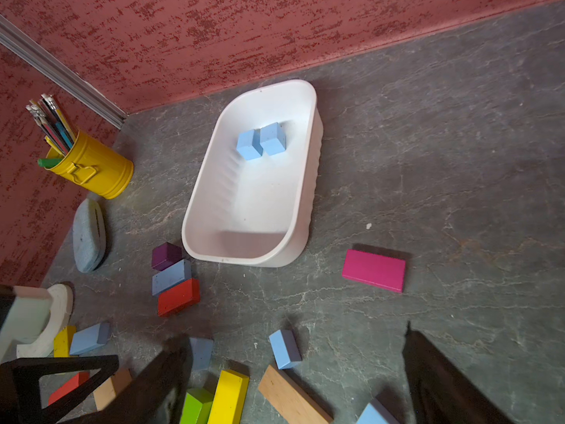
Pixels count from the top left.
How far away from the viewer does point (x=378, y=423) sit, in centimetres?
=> I'd say 20.9 centimetres.
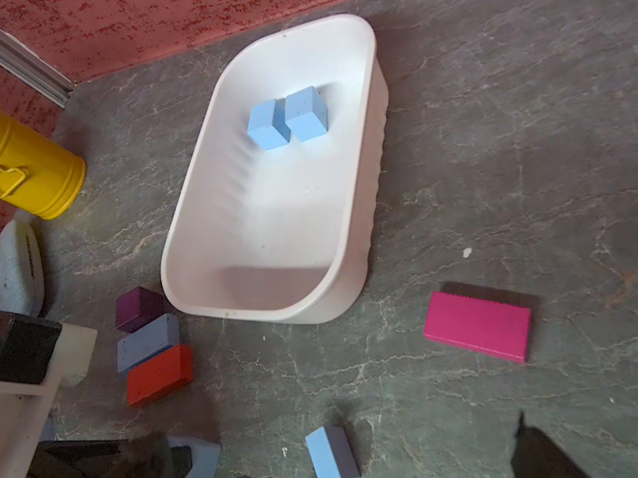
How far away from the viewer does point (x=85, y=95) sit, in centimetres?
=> I'd say 68.5 centimetres.
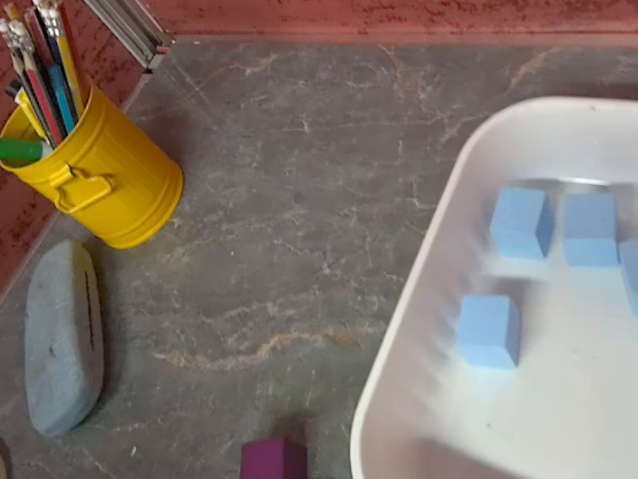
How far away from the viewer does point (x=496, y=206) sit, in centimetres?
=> I'd say 37.2 centimetres.
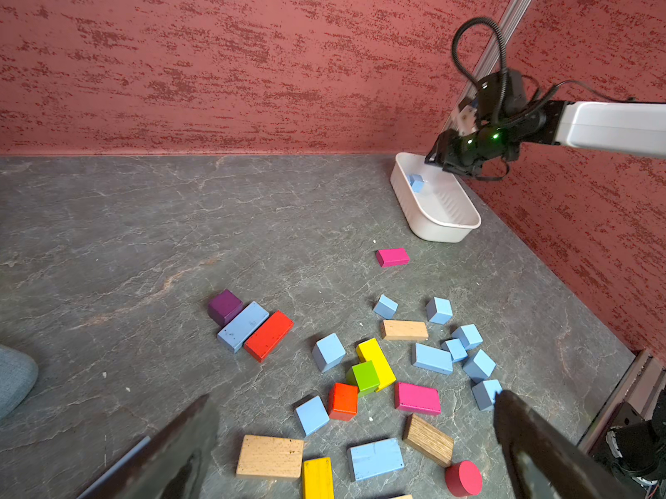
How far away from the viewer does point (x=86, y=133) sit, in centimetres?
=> I'd say 50.1 centimetres.
